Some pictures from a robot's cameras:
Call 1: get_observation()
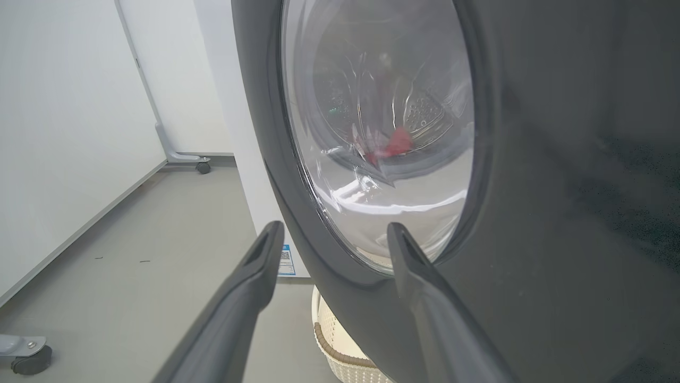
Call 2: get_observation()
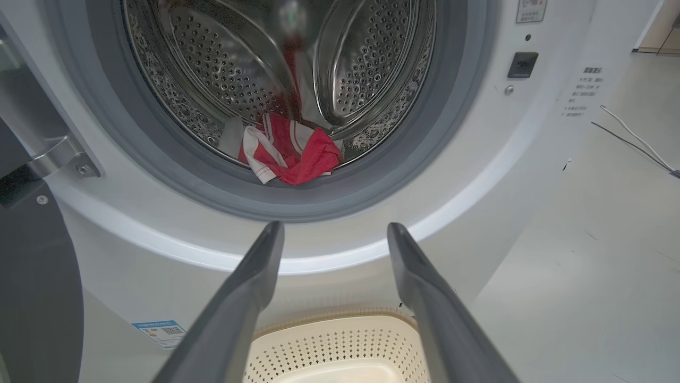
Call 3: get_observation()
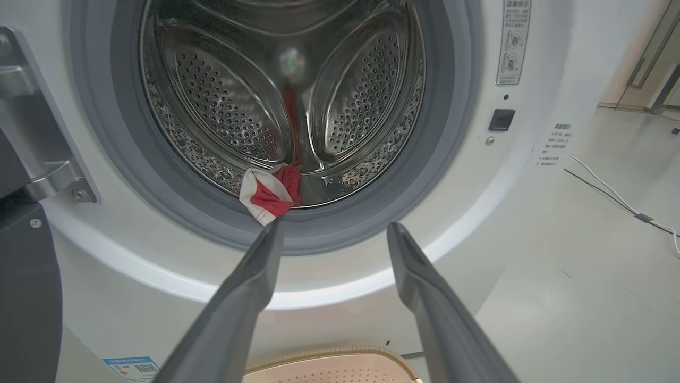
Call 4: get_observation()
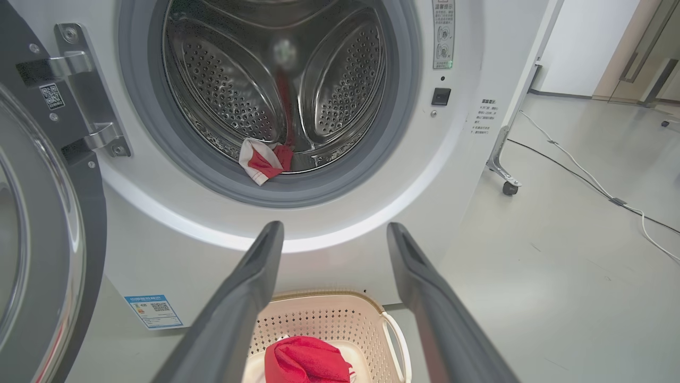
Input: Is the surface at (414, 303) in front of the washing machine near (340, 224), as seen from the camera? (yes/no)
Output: yes
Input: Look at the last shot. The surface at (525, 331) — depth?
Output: Depth: 56.9 cm.
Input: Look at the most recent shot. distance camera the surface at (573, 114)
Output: The depth is 216.0 cm.
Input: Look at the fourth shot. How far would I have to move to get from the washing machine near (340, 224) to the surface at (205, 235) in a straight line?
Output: Around 20.1 cm, point to point.
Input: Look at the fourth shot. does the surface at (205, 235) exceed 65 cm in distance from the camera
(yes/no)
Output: no
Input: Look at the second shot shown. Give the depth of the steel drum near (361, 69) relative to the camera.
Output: Approximately 51.4 cm.
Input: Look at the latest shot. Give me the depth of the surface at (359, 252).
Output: 44.0 cm.
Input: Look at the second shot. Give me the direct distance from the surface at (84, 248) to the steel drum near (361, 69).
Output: About 51.0 cm apart.
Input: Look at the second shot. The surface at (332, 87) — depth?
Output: I'd estimate 54.4 cm.
